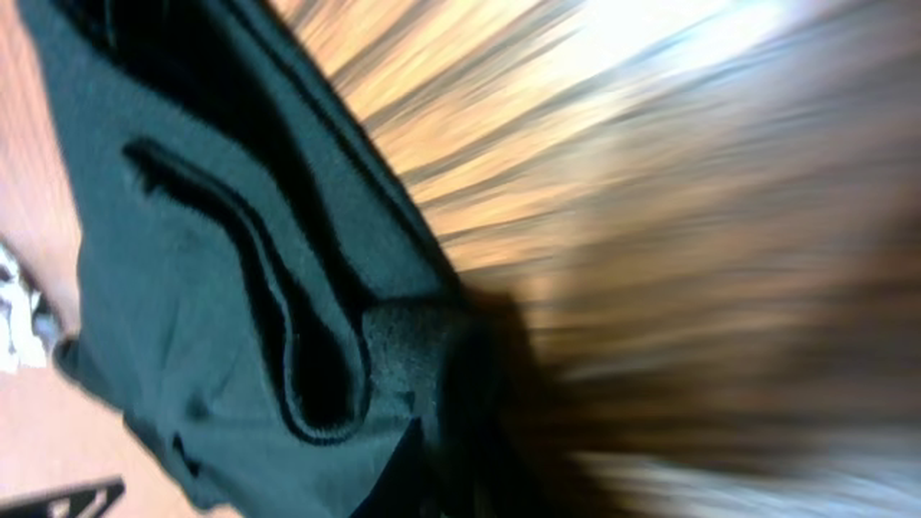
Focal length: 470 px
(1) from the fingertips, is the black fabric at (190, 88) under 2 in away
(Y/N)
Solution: N
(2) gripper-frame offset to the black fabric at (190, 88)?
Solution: left by 1.9 in, up by 2.5 in and forward by 0.7 in
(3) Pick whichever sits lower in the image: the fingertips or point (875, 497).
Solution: point (875, 497)
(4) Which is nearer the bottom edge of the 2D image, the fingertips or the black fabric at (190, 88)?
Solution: the fingertips
